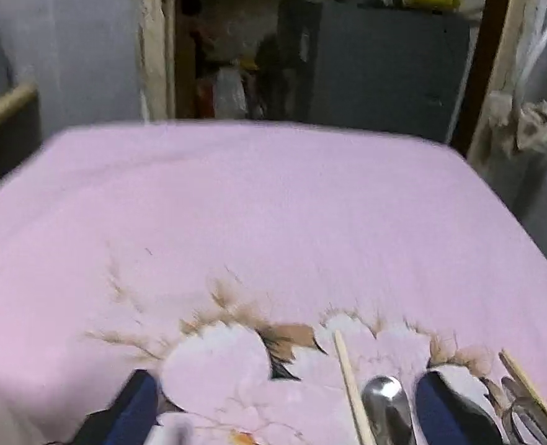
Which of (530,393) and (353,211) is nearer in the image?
(530,393)

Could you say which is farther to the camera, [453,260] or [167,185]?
[167,185]

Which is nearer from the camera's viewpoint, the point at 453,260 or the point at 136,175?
the point at 453,260

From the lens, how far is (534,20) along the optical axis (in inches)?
22.52

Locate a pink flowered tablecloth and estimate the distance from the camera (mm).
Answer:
[263, 213], 265 mm

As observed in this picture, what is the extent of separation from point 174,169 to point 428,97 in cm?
101.7

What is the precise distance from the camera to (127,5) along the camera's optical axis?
0.536 meters

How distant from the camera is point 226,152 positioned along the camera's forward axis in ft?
1.088

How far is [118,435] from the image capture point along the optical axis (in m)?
0.075

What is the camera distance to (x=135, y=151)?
1.077 ft

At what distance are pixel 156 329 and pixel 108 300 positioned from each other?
36 mm

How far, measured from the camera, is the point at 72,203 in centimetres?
25.4

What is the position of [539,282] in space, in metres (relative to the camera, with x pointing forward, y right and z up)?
(0.239, 0.204, -0.039)

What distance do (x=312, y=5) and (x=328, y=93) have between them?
0.265 metres

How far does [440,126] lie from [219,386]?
3.945 ft

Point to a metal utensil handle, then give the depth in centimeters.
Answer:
[396,437], 14.0 centimeters

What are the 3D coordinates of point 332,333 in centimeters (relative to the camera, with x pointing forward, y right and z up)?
(18.7, 3.0, -5.6)

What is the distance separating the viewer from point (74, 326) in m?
0.176

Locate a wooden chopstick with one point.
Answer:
[365, 431]

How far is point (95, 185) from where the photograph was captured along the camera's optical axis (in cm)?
27.3
